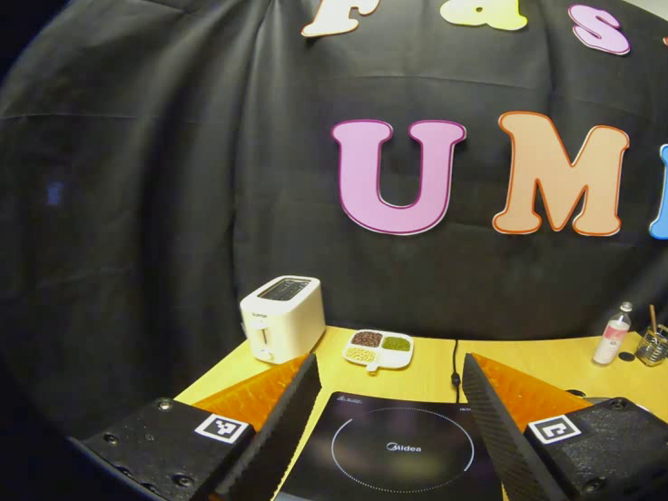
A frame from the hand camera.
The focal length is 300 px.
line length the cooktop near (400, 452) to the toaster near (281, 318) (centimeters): 33.5
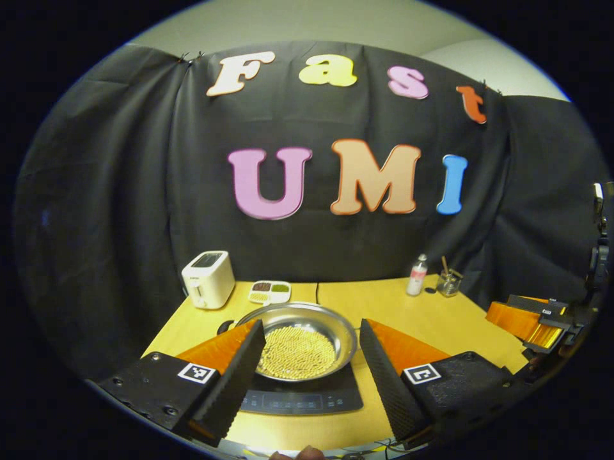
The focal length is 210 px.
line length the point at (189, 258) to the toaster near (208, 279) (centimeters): 28.4
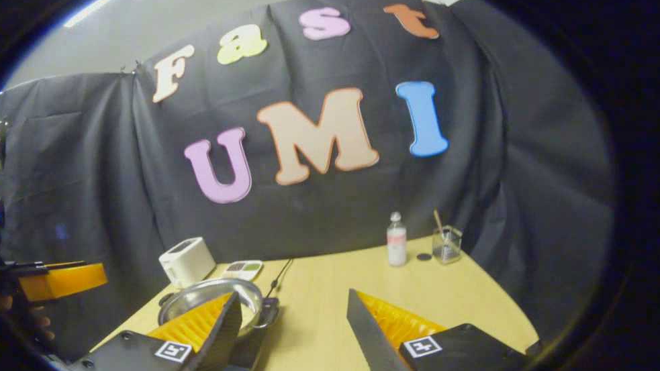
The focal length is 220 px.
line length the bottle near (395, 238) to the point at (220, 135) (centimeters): 78.3
